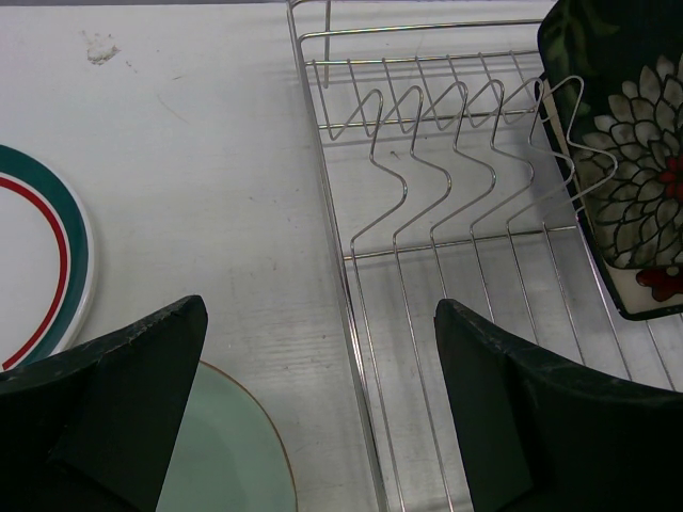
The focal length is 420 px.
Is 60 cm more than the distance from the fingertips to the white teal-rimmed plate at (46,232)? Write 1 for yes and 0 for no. 1
